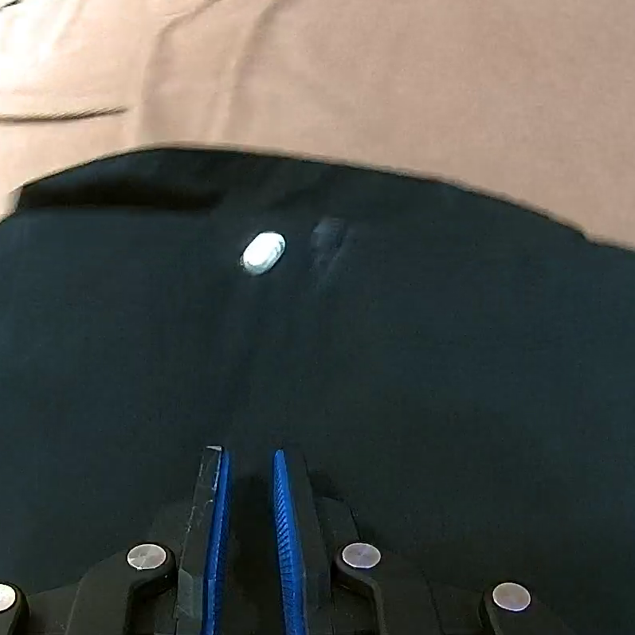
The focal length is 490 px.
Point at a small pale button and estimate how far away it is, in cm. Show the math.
Location: (262, 252)
Edges: (246, 272), (278, 233)
Span in pixels = √((278 − 246)² + (272 − 233)²) = 50 px
True span ≈ 1.5 cm
Depth = focal length × true span ÷ span in pixels = 490 × 1.5 ÷ 50 = 14.7 cm
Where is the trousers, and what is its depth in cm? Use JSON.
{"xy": [322, 393], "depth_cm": 12.4}
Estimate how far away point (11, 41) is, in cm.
32.6
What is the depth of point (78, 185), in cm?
16.5
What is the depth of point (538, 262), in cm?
12.7
